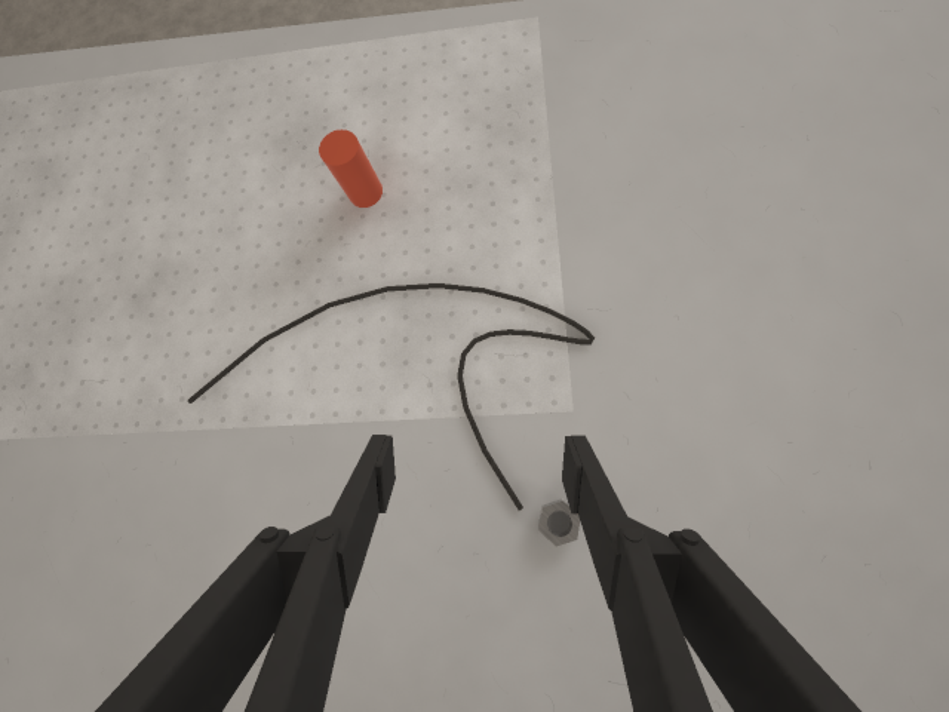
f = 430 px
### I'm teleoperating. How do I nudge the gripper in its own frame to get to the cylinder?
Left: 7.2 cm / up: 11.1 cm / forward: 11.7 cm

### How far ahead of the fingertips, along the approach axis, is the nut?
2.4 cm

### Is the gripper pointing at the nut tightly enough, meaning within 3 cm?
No

### Left or right: where is the surface at [92, 249] relative to the jaws?
Left

### Compute the lateral displacement of the surface at [206, 119] from the center of the fingertips.
Left: 19.5 cm

### Tell me the sideways offset of the surface at [237, 373] relative to the end effector.
Left: 14.7 cm

### Tell me how much farther the gripper must advance to line up with the surface at [206, 119].
20.1 cm

### Work out whether, in its camera frame, the gripper shifts up or down to point straight at the surface at [92, 249].
Up

